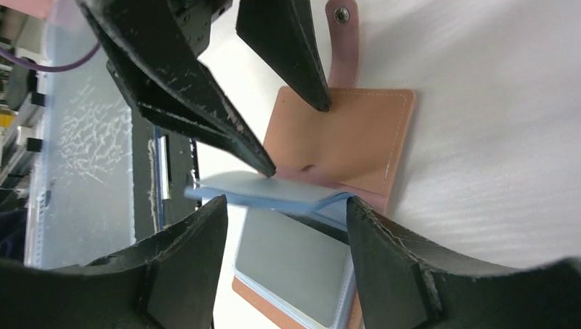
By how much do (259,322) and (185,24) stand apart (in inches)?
7.68

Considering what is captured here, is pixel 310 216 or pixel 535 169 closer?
pixel 535 169

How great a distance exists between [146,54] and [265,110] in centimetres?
14.5

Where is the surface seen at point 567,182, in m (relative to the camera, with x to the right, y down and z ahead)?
(0.113, 0.007, 0.127)

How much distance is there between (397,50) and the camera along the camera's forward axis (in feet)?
0.593

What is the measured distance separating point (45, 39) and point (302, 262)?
35.49 inches

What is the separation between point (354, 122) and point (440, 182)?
59mm

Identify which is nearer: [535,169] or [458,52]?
[535,169]

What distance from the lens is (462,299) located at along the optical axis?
0.052 m

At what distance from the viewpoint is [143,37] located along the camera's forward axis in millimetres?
97

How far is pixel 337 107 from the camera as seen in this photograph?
196 mm

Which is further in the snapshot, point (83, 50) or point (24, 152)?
point (24, 152)

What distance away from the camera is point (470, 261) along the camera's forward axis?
0.075 m

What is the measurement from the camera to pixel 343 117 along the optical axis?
192mm

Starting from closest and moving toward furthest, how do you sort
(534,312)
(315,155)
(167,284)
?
(534,312)
(167,284)
(315,155)

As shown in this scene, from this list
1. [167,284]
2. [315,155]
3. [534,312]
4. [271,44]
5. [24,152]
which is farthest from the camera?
[24,152]

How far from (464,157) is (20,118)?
0.907 m

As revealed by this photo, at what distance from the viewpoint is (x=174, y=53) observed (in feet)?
0.361

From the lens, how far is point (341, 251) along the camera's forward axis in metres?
0.174

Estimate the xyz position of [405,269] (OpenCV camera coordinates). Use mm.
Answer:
(28, 26, 76)

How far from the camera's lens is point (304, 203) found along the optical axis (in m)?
0.147

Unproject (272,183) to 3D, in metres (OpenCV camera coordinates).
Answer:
(-0.010, 0.011, 0.182)

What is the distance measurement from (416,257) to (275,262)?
138 mm
